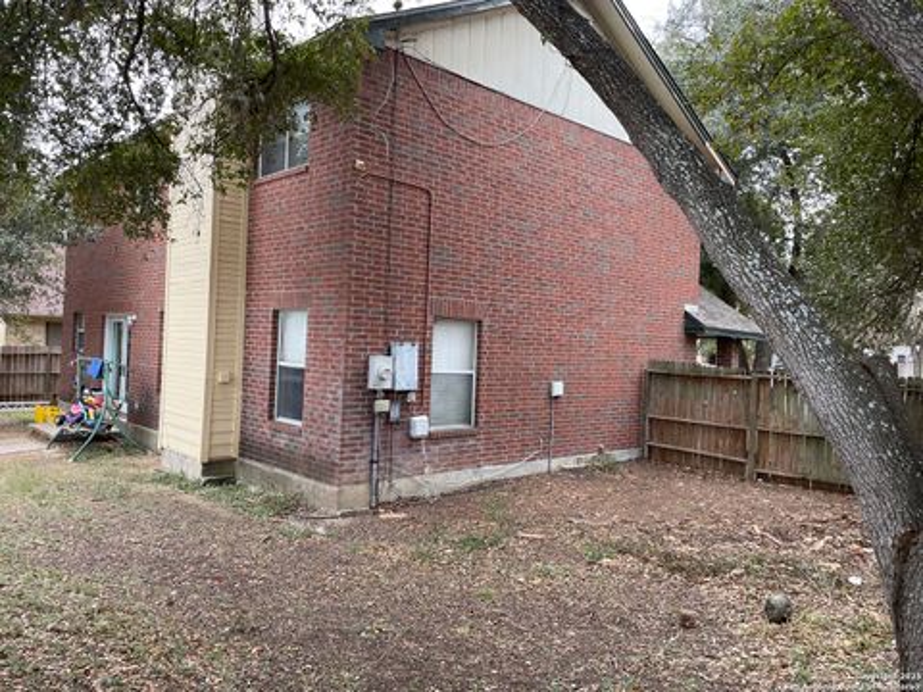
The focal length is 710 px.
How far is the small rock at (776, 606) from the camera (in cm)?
529.7
